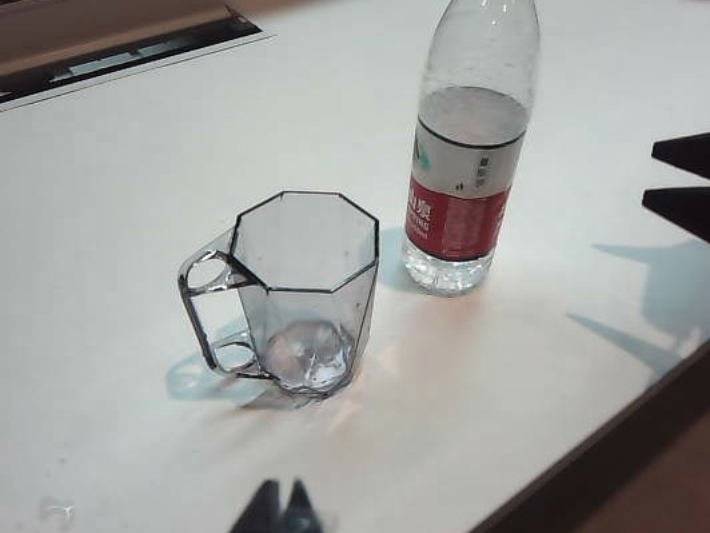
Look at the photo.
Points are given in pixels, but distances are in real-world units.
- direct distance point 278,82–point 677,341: 445 millimeters
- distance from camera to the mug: 293 millimeters
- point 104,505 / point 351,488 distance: 129 millimeters
